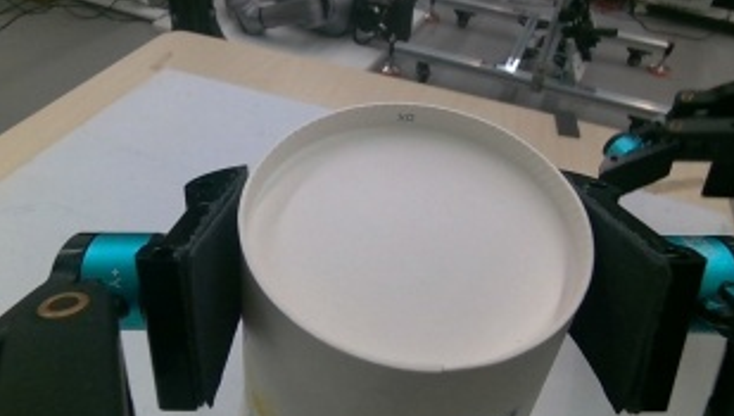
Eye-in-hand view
Which one's nearer, the point at <426, 350> or the point at <224, 115>?
[a] the point at <224, 115>
[b] the point at <426, 350>
=> b
What's the distance from my viewpoint to the point at <117, 265>?
[a] 1.7 inches
[b] 1.0 inches
[c] 5.6 inches
[d] 3.1 inches
=> d
Which of the two, the point at <3, 127> or the point at <507, 65>, is further from the camera?
[a] the point at <507, 65>
[b] the point at <3, 127>
=> a
Quick one: depth of the point at <262, 198>?
[a] 2.1 inches
[b] 3.6 inches
[c] 6.2 inches
[d] 1.3 inches
=> b
Where along the depth axis is the point at <528, 117>, counting from the camera?
[a] 33.2 inches
[b] 55.1 inches
[c] 12.0 inches
[d] 20.0 inches
=> d
